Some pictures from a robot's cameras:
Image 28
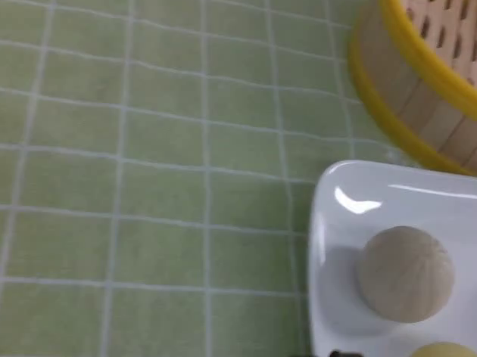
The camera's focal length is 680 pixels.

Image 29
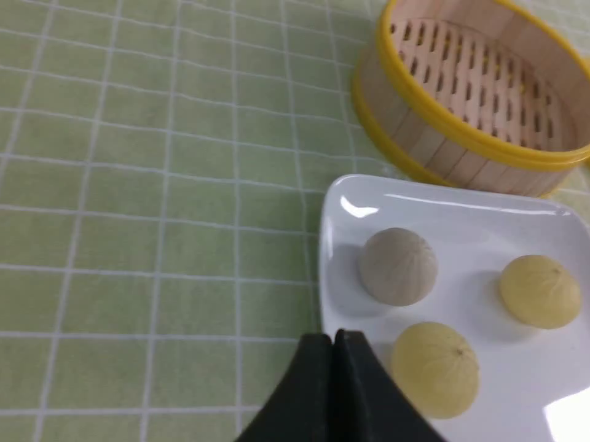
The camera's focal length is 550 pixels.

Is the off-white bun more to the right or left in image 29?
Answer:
Right
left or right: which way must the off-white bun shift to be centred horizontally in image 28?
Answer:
Left
